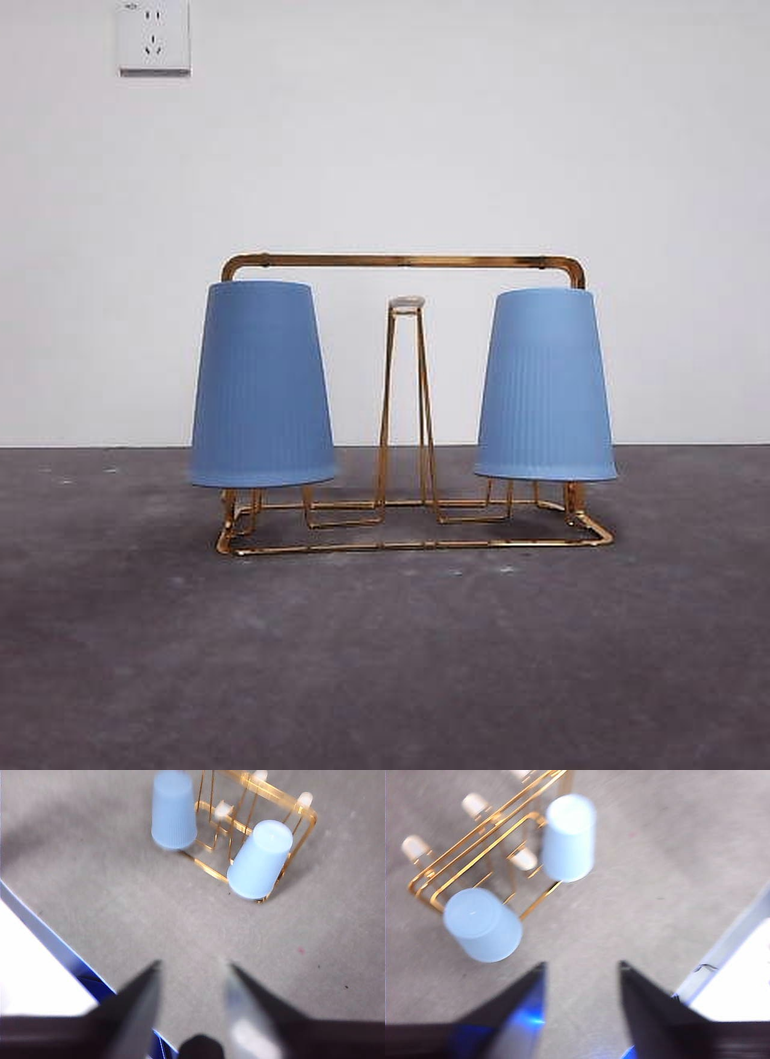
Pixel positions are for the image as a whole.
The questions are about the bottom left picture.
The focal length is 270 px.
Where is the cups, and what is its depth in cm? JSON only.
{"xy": [173, 811], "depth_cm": 39.9}
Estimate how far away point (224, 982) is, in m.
0.44
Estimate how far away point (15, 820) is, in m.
0.53
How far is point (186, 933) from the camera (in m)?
0.47
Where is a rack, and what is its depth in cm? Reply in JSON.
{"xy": [207, 868], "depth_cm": 51.4}
